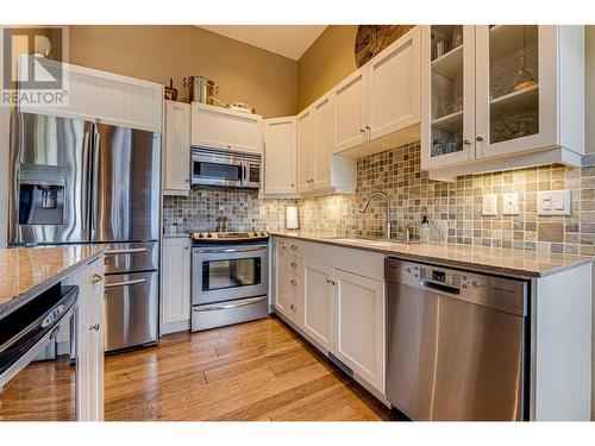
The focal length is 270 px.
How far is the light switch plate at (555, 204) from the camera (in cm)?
131.0
